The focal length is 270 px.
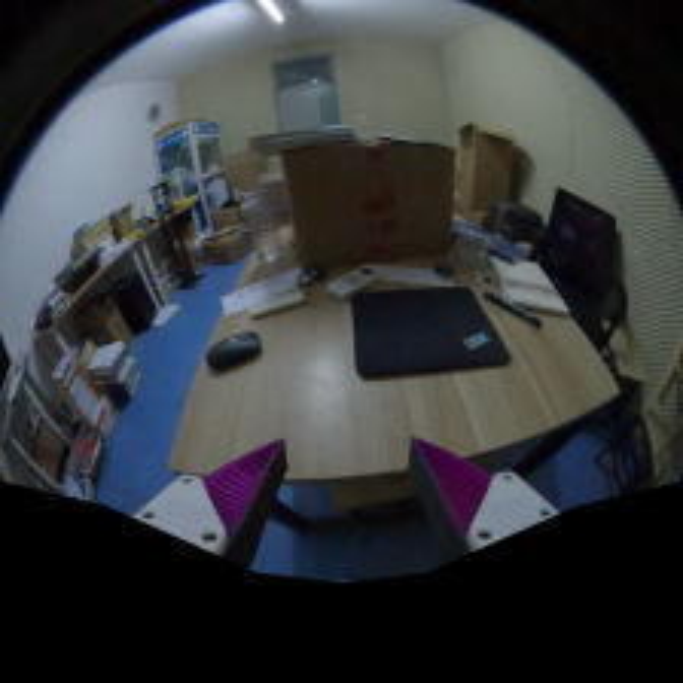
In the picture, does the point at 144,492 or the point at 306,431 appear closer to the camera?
the point at 306,431

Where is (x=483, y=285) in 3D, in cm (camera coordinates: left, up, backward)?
(-32.9, 13.0, -55.1)

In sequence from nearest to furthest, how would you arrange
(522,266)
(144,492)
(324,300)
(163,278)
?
(324,300), (522,266), (144,492), (163,278)

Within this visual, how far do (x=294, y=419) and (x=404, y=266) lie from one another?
463 mm

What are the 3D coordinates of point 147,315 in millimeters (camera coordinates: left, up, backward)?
(1650, 215, -1814)

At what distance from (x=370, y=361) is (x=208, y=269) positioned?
2.720m

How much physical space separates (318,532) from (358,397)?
71.7cm

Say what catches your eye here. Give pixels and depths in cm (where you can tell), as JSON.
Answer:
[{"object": "monitor", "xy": [577, 257]}, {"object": "dark grey mouse", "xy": [236, 352], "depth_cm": 42.1}, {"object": "black mouse mat", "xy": [425, 327], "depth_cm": 44.4}, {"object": "cardboard box", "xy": [370, 196], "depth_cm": 53.2}, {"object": "wooden table", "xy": [291, 422], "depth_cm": 33.6}]

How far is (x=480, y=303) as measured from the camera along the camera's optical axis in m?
0.497

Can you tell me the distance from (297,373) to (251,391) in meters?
0.075

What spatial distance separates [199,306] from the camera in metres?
1.981

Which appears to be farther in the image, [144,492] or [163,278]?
[163,278]

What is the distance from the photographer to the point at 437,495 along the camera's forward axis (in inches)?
3.64

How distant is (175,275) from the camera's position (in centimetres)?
247.5

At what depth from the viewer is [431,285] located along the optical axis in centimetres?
55.9

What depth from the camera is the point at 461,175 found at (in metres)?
1.858

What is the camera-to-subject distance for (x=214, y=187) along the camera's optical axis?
271.1cm

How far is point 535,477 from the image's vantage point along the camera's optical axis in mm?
753
